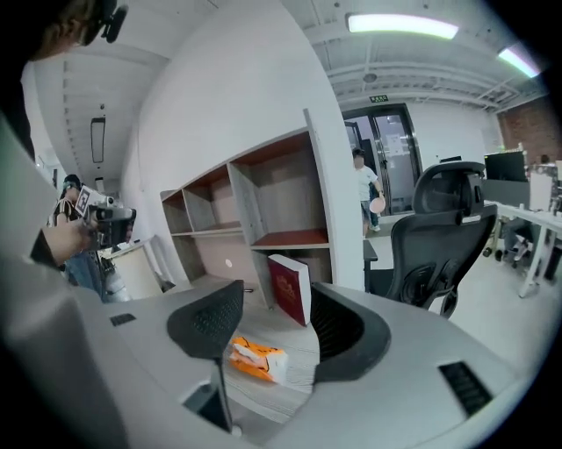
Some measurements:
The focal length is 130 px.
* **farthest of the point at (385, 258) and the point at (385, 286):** The point at (385, 258).
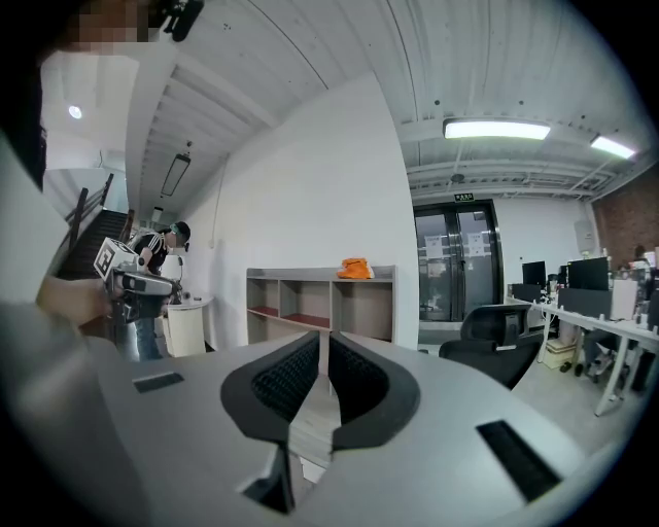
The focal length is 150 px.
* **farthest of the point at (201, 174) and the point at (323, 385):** The point at (201, 174).
